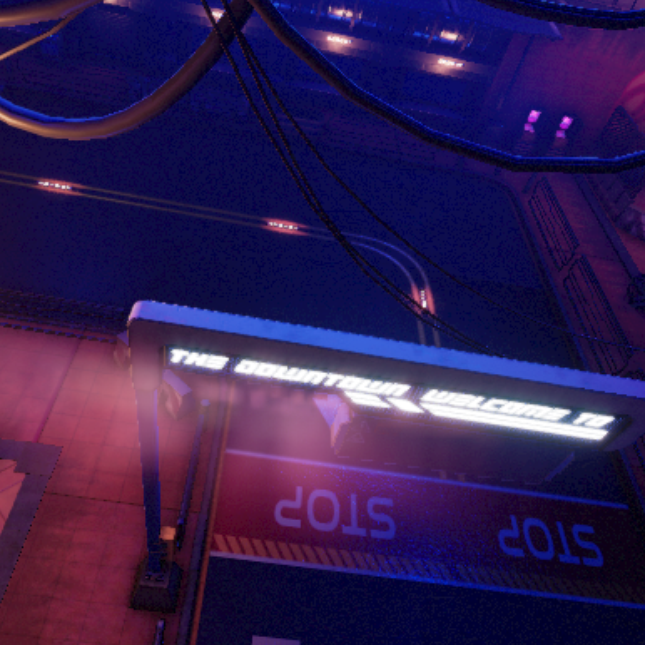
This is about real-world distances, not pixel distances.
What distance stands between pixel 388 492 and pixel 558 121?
21.7 m

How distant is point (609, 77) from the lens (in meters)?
26.7

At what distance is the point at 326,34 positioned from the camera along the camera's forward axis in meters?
25.4

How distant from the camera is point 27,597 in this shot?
8.90 metres

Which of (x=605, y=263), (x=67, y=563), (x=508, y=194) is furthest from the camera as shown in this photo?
(x=508, y=194)

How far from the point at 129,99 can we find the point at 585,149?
21.7m

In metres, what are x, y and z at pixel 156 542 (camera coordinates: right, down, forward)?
(-2.66, 3.52, 7.93)

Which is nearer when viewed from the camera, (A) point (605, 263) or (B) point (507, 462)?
(B) point (507, 462)

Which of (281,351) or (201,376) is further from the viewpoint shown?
(201,376)

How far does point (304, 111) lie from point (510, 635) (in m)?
21.6

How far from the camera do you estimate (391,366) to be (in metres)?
5.11

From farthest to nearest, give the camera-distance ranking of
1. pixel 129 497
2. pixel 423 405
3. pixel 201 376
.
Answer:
pixel 201 376, pixel 129 497, pixel 423 405

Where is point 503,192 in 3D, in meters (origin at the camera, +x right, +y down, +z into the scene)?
(7.83, -5.43, 25.27)

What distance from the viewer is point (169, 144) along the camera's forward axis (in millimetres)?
22372

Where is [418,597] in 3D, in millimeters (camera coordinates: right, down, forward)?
(2032, 5862, 10812)

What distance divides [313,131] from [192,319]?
21.2 meters

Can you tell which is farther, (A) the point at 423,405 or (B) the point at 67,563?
(B) the point at 67,563

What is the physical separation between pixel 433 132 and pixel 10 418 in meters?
11.1

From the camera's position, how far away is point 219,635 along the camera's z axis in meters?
9.35

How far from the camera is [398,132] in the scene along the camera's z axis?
89.0 feet

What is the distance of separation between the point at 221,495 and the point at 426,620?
5.10m

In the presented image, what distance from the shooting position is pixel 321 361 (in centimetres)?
507

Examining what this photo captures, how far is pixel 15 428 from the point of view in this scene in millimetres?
11380
